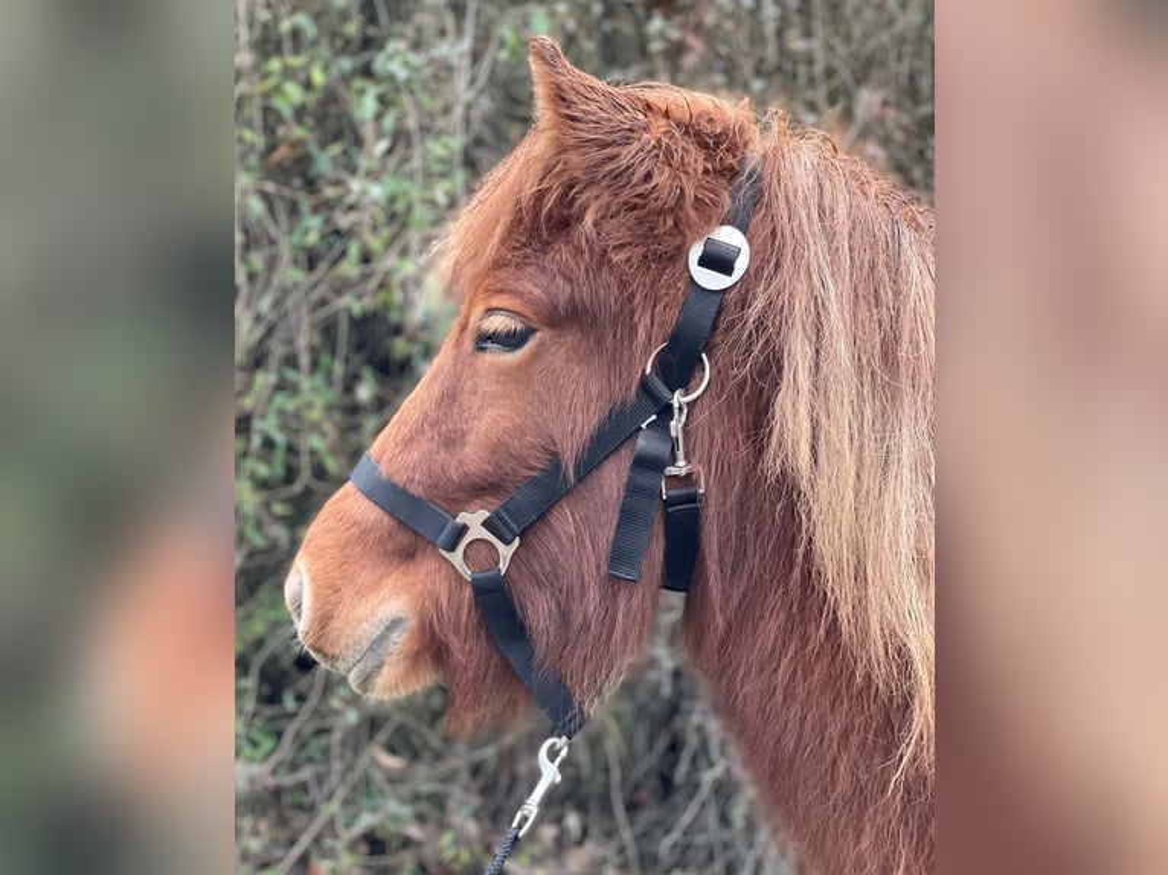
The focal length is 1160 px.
depth to the black halter at (603, 441) ... 0.814 m.
the silver clip at (679, 447) depth from viewpoint ... 0.800 m.
the black nylon strap at (703, 296) distance to camera ... 0.792 m.
the metal halter ring at (478, 535) observed depth ... 0.834 m.
camera-to-spot at (587, 488) distance ... 0.825 m.
